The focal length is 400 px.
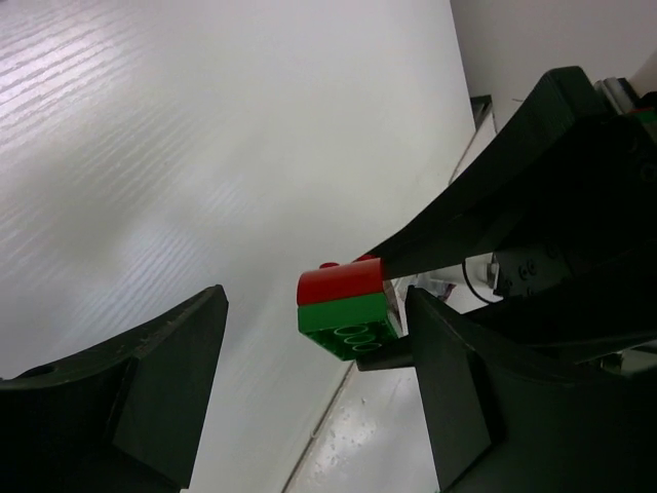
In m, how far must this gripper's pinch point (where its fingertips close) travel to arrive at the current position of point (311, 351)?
0.224

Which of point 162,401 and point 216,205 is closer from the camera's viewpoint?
point 162,401

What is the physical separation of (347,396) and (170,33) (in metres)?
0.342

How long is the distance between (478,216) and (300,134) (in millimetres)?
206

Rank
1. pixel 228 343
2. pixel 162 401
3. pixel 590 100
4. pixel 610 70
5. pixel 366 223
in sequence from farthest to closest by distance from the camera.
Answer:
pixel 610 70 > pixel 366 223 > pixel 228 343 > pixel 590 100 > pixel 162 401

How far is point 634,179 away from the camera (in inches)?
4.47

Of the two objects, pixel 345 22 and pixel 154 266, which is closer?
pixel 154 266

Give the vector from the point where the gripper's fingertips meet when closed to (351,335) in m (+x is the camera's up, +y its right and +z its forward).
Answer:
(-0.015, 0.014, 0.004)

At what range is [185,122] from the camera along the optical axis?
24.7cm

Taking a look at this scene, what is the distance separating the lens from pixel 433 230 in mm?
161

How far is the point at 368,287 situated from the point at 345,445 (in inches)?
12.72

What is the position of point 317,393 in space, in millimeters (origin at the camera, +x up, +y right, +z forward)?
(-136, -14, 371)

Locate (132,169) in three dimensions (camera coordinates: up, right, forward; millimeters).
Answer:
(43, -112, 224)

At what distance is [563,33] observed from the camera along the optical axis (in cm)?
54.9

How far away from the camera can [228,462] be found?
29.3cm

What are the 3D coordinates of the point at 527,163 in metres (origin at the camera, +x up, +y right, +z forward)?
(0.028, 0.065, 0.133)

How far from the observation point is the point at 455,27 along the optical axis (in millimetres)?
607

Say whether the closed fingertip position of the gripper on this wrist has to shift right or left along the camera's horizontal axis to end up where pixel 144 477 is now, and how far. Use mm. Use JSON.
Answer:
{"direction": "left", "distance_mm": 34}

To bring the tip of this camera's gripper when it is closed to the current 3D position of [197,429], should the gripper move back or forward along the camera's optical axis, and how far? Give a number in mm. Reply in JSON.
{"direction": "back", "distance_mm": 29}

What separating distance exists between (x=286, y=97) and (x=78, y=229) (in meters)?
0.180

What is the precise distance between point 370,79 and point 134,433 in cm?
38.8

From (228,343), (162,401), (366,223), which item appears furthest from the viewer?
(366,223)

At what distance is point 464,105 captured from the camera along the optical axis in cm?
60.4

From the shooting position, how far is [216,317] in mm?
139

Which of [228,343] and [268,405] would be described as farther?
[268,405]

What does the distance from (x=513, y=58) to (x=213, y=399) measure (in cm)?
61.9

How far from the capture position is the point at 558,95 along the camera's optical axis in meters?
0.120
